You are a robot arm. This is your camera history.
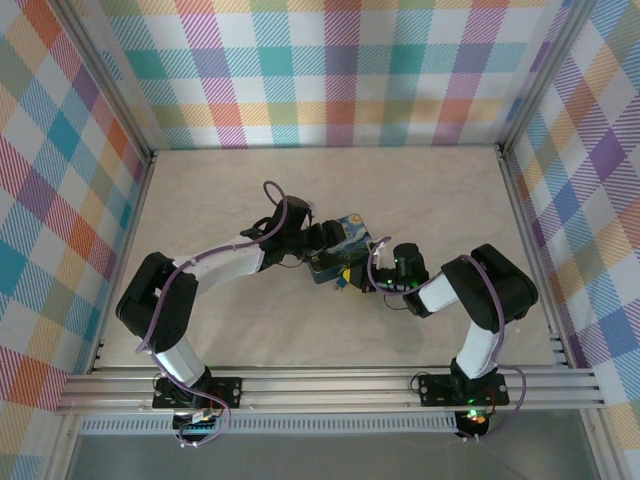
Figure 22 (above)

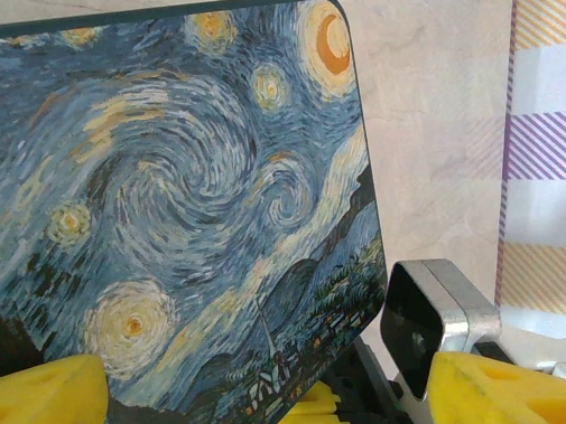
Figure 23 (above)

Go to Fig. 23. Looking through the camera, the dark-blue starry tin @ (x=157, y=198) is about 101 millimeters away.
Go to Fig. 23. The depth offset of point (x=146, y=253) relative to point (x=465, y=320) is -49 millimeters.
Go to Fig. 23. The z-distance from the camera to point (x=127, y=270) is 97 millimeters.
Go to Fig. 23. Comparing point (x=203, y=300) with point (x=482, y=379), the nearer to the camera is point (x=482, y=379).
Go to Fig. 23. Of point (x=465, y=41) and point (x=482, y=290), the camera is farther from point (x=482, y=290).
